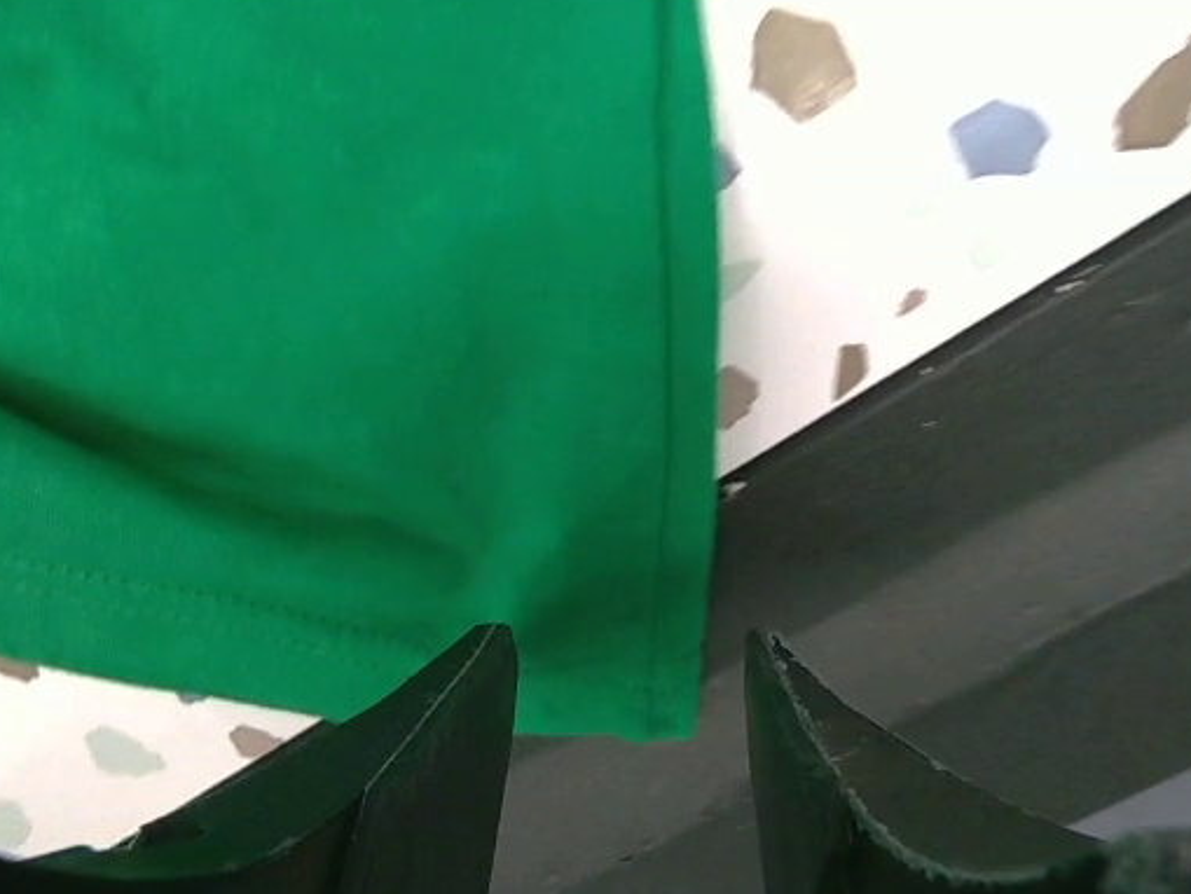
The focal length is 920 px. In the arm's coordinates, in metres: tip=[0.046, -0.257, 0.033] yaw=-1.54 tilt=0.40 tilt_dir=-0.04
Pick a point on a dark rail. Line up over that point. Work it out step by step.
Dark rail: at (1037, 537)
Spot straight below the gripper: (627, 578)
Error right in the picture ≈ 0.075 m
Error up in the picture ≈ 0.008 m
Picture right, in the arm's axes = (cos(yaw), sin(yaw)) = (cos(-1.54), sin(-1.54)) = (0.031, -1.000)
Picture up, in the arm's axes = (-sin(yaw), cos(yaw)) = (1.000, 0.031)
Move = error right * picture right + error up * picture up = 0.075 * (0.031, -1.000) + 0.008 * (1.000, 0.031) = (0.010, -0.075) m
New position = tip + move = (0.046, -0.257) + (0.010, -0.075) = (0.056, -0.332) m
Length of the move = sqrt(0.010^2 + (-0.075)^2) = 0.076 m
Lined up before moving (within 0.02 m)? 0.076 >= 0.02, so no
